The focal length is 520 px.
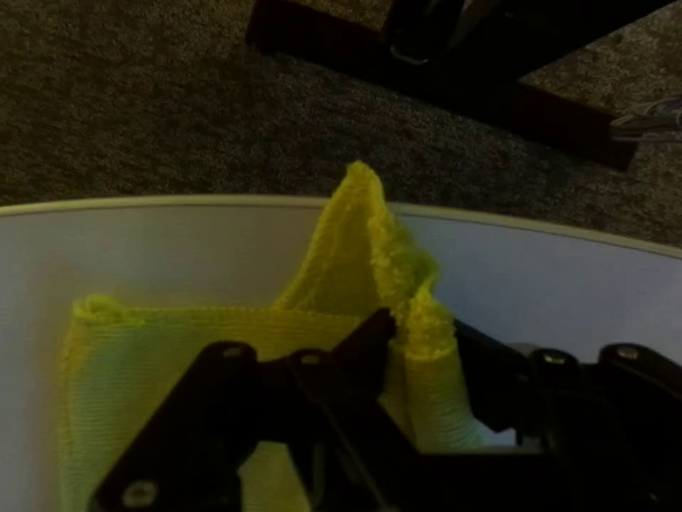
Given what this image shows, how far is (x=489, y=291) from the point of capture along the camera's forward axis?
0.564 feet

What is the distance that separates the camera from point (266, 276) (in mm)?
170

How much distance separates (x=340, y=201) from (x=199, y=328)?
0.198 feet

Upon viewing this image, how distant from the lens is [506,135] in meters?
0.89

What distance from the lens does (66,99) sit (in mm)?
906

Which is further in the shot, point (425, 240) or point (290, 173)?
point (290, 173)

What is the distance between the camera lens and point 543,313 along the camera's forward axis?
17.3 centimetres

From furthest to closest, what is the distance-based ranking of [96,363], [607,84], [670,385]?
[607,84] > [96,363] > [670,385]

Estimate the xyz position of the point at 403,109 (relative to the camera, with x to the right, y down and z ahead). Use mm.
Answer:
(104, -246, 882)

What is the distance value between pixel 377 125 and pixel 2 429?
0.78 meters

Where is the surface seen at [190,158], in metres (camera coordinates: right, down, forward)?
(-0.268, -0.173, 0.909)

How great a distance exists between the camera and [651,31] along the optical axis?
2.867 ft

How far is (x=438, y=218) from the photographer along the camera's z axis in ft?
0.55

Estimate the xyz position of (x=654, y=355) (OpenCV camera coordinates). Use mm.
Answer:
(72, 23, 125)

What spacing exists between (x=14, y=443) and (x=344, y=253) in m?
0.14

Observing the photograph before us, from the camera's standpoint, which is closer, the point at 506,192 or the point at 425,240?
the point at 425,240

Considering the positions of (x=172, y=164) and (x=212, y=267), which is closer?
(x=212, y=267)

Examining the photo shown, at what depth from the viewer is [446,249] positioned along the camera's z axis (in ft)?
0.56

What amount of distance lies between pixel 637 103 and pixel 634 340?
860 mm

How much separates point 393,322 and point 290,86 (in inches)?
31.65

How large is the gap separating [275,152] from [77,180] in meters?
0.37

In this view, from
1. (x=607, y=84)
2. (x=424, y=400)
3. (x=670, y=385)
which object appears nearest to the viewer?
(x=670, y=385)

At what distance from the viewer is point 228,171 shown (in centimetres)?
91.0
